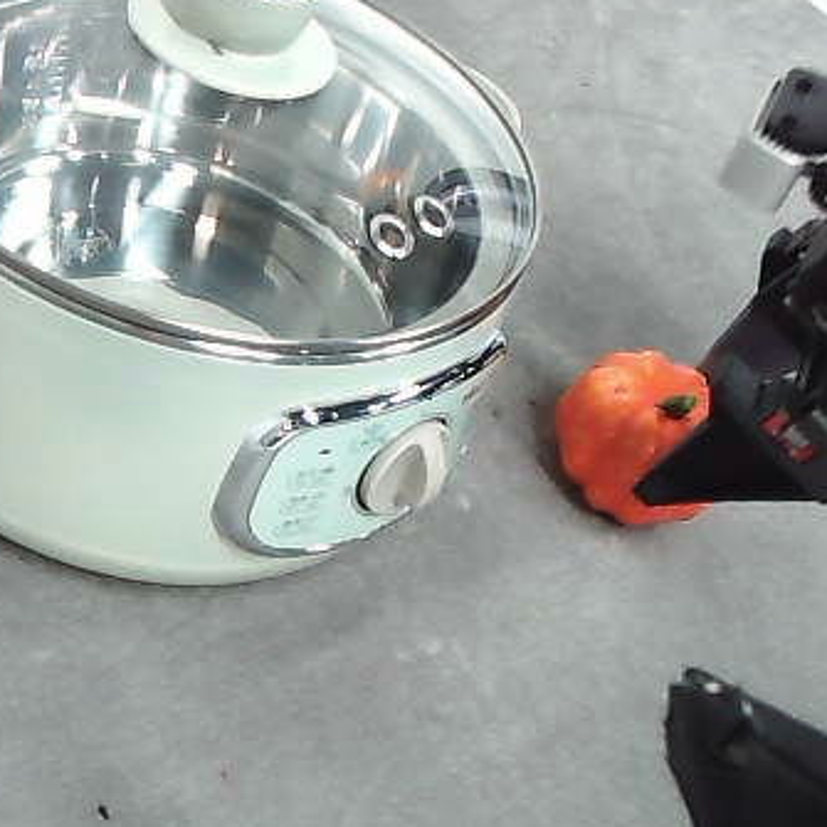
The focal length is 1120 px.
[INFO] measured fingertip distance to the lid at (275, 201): 40 cm
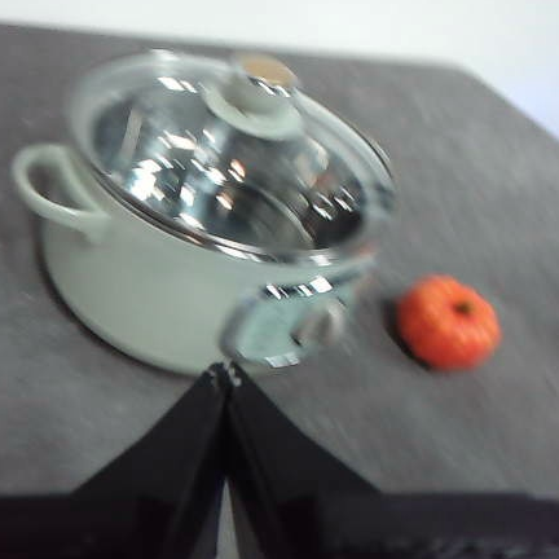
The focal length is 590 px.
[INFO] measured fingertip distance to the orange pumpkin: 39 cm
